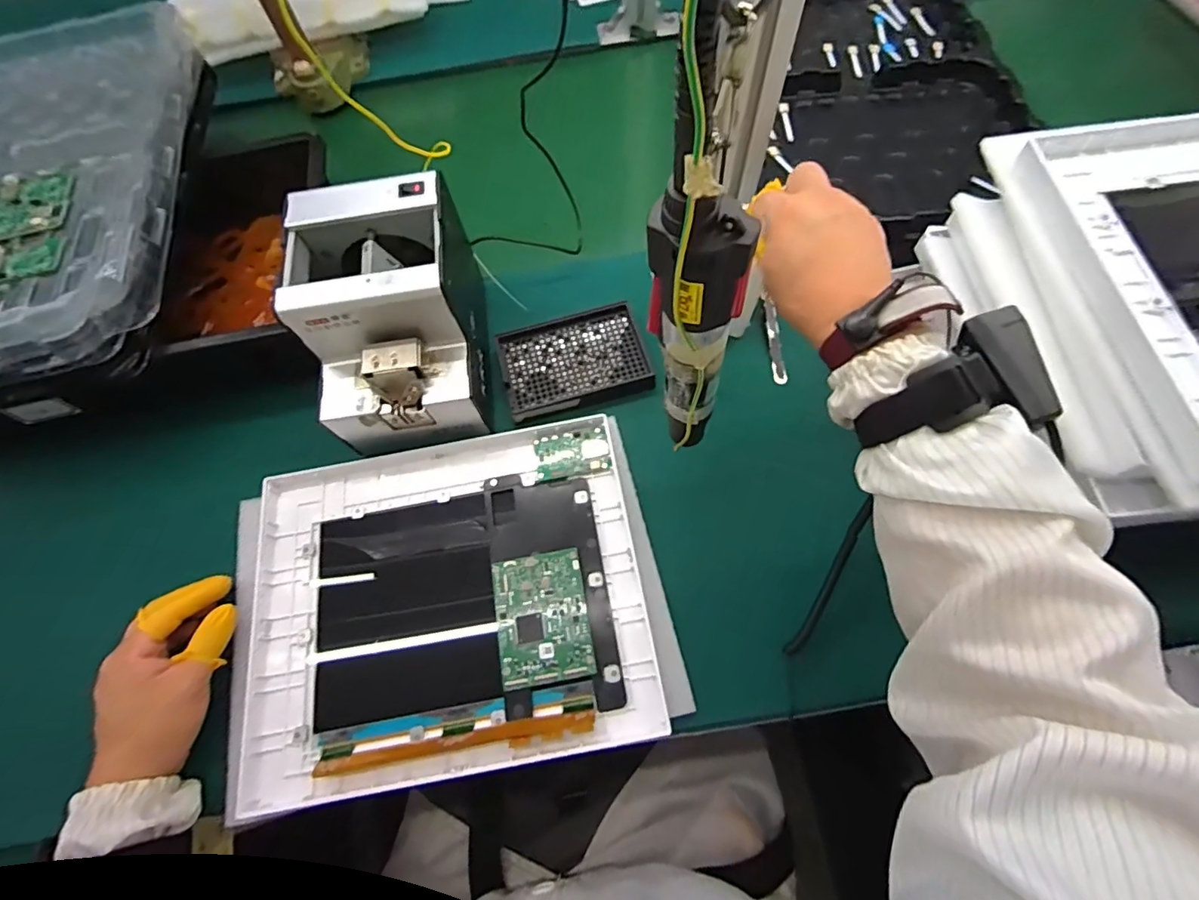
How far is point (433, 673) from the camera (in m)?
0.416
